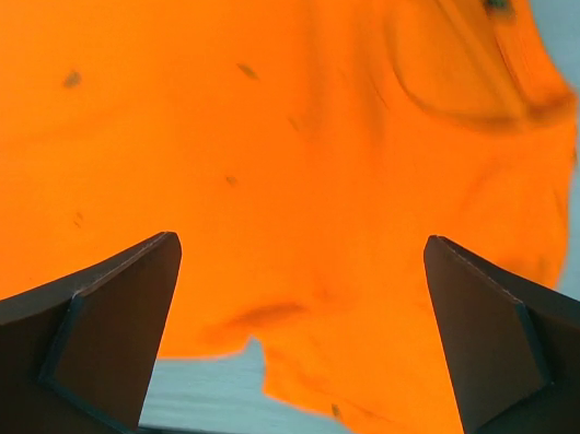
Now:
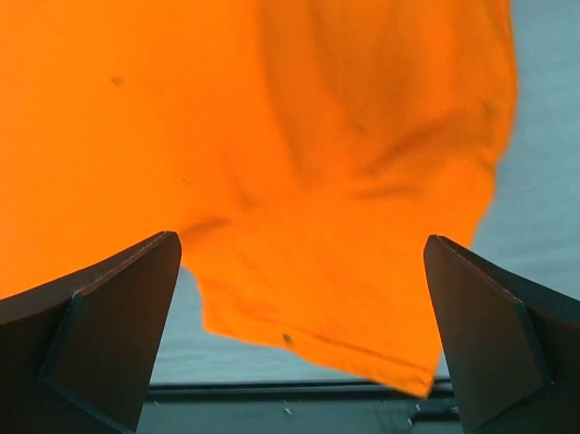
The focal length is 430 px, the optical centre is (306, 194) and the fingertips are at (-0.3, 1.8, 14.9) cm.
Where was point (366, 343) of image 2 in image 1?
[405, 421]
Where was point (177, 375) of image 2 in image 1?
[221, 425]
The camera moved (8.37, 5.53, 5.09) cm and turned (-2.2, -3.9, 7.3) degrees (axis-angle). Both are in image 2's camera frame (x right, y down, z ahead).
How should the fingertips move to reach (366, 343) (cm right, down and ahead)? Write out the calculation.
Match in image 1: (405, 421)
Lens distortion: small
Corrected for the turn = (405, 421) rotated by (2.2, 3.9, -7.3) degrees = (461, 389)
Parallax in x = 461 − 366 = 95 px
Pixels from centre = 461 − 306 = 155 px
Depth = (focal length × move right − pixels from centre × move ahead) ÷ parallax = (430 × 8.37 − 155 × 5.09) ÷ 95 = (3599.1 − 788.95) ÷ 95 = 2810.15 ÷ 95 = 29.6 cm
Right of the camera = (x − centre x) × depth ÷ focal length = (366 − 306) × 29.6 ÷ 430 = 4.1 cm
Down from the camera = (y − centre y) × depth ÷ focal length = (343 − 194) × 29.6 ÷ 430 = 10.3 cm
From the fingertips = (right, down, depth) − fingertips = (4.1, 10.3, 29.6) − (-0.3, 1.8, 14.9) = (4.4, 8.5, 14.7) cm
Between the fingers? no
